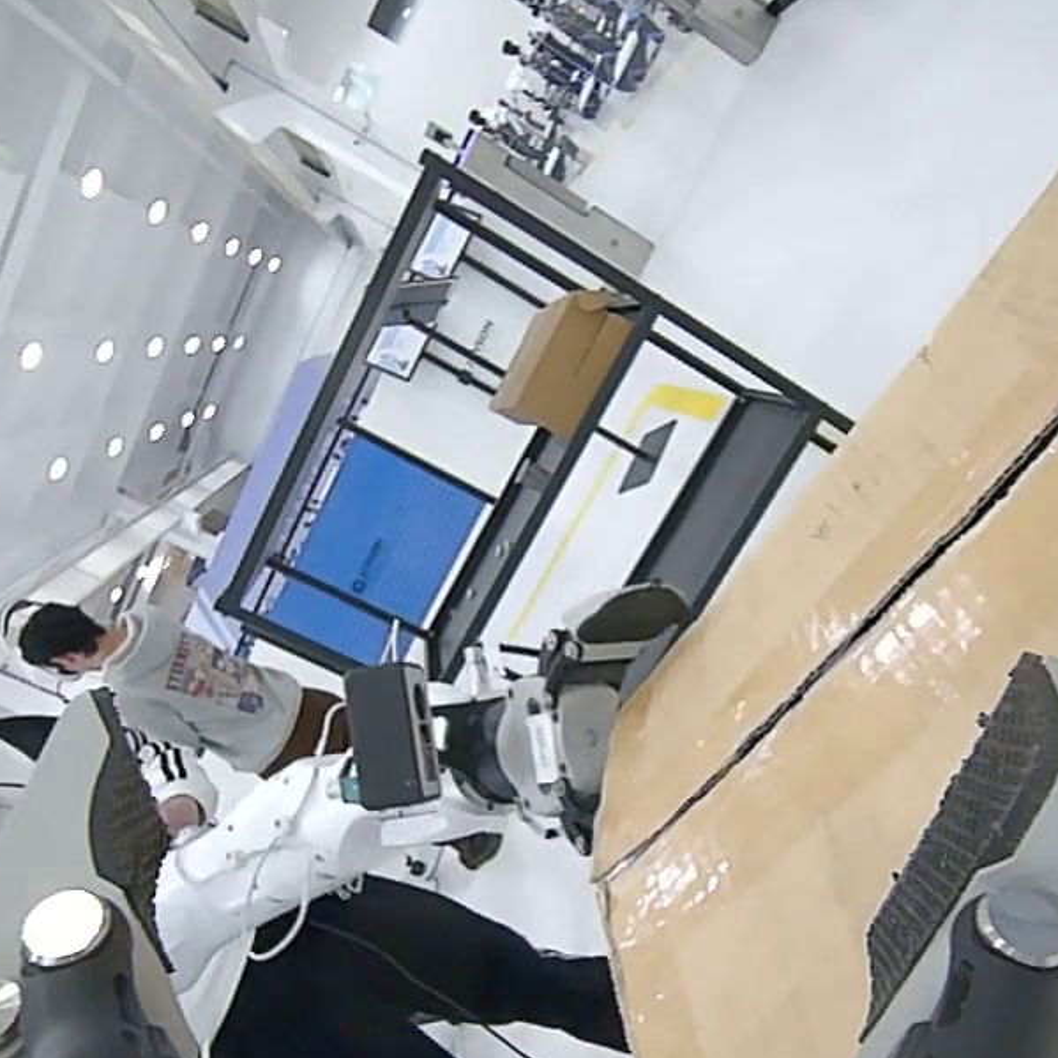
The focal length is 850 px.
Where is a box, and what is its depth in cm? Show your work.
Pixel: (566, 355)
Opposite edges: (532, 424), (598, 292)
Size in the image = sqrt((598 - 532)**2 + (424 - 292)**2) = 148 px
Real size ~ 23.2 cm
Depth = focal length * real size / size in the image = 850 * 23.2 / 148 = 133.2 cm
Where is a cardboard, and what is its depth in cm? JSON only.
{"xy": [880, 477], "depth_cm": 30.0}
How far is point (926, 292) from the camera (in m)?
1.799
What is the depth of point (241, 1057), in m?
0.955
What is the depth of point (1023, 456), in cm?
22.9
